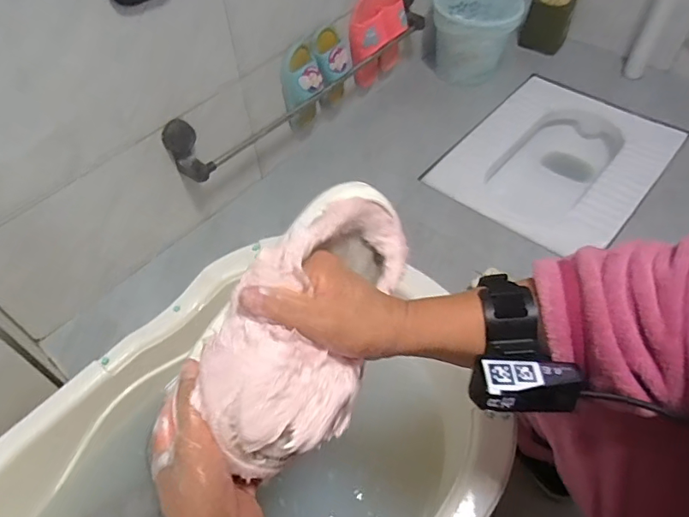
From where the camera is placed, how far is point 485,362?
1.088 feet

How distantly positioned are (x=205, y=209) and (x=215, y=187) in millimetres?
52

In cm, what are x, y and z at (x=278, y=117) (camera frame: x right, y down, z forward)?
(-14.2, -30.2, 106.4)

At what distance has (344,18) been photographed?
3.577ft

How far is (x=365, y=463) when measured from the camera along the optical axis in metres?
0.702

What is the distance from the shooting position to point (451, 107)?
1412mm

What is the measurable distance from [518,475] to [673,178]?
875 mm

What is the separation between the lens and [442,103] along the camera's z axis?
1.404 metres

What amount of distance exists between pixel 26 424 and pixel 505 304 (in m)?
0.635

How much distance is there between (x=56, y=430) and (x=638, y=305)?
69.7 cm

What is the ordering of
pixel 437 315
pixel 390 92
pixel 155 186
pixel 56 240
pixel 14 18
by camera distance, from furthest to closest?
pixel 390 92
pixel 155 186
pixel 56 240
pixel 14 18
pixel 437 315

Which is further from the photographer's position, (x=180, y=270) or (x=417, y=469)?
(x=180, y=270)

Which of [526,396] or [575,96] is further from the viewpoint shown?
[575,96]

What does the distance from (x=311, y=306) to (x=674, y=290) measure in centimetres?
23.0

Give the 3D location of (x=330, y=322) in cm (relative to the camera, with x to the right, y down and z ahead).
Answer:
(-0.9, 4.2, 32.5)

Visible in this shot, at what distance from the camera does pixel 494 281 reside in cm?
37.7

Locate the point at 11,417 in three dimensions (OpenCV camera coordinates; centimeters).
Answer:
(-47.7, 22.8, 70.1)

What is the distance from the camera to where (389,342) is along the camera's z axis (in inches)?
13.65

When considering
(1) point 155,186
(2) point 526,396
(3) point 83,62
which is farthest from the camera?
(1) point 155,186

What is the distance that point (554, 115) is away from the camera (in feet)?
4.510

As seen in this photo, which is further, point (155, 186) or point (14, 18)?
point (155, 186)

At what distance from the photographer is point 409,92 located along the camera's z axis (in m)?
1.368

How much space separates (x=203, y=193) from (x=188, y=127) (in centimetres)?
18.2
